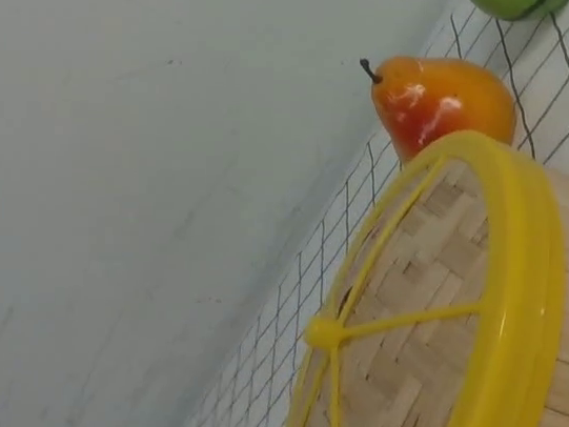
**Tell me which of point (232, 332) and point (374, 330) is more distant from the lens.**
Point (232, 332)

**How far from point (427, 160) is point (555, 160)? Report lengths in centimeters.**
Approx. 7.9 centimeters

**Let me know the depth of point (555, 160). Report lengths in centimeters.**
Approx. 49.1 centimeters

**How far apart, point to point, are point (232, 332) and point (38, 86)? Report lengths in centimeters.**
Approx. 28.7 centimeters

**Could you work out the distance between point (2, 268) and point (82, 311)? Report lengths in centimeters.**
Approx. 7.7 centimeters

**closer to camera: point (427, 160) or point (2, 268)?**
Point (427, 160)

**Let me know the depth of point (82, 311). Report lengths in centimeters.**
Approx. 87.3 centimeters

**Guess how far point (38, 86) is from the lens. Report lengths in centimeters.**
Approx. 76.5 centimeters

